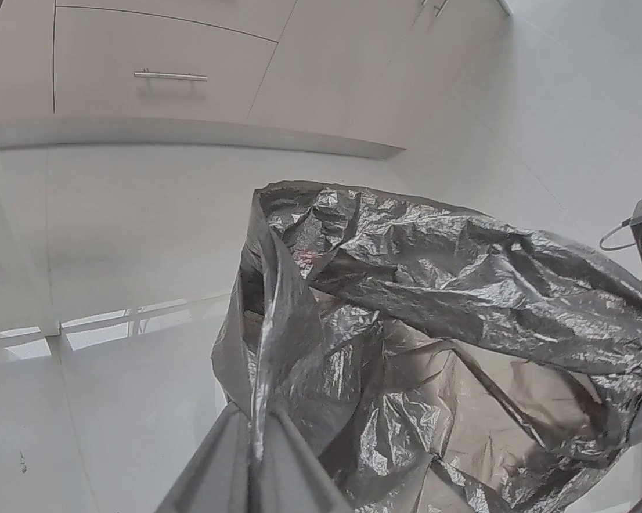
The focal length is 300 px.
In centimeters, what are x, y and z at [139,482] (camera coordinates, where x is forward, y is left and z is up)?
(28.6, 21.9, -30.3)

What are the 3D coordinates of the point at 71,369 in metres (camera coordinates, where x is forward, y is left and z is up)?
(0.312, 0.342, -0.166)

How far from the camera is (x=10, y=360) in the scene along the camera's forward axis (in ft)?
0.856

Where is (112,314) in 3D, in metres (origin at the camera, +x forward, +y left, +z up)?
(0.392, 0.322, -0.094)

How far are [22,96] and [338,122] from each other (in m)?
0.831

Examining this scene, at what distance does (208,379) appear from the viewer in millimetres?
425

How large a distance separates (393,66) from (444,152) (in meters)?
0.459

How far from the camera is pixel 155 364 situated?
1.282 feet

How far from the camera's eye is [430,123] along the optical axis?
1167mm

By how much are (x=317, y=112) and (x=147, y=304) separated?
69.3cm

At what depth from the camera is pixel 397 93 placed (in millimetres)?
926

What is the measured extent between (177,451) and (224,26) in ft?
2.443

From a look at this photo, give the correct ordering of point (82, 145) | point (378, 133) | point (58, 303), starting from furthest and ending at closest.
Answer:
point (378, 133)
point (82, 145)
point (58, 303)

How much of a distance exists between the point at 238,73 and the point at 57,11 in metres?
0.390

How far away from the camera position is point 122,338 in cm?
38.2

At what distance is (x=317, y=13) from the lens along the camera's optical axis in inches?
21.95

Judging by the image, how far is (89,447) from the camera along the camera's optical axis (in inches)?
10.78

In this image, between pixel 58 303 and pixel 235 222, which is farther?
pixel 235 222

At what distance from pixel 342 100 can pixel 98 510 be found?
104.2 centimetres

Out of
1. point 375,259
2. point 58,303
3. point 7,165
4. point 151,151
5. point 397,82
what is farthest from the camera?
point 397,82

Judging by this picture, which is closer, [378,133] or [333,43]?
[333,43]

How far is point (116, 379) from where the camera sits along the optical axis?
1.131 ft

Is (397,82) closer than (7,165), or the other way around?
(7,165)
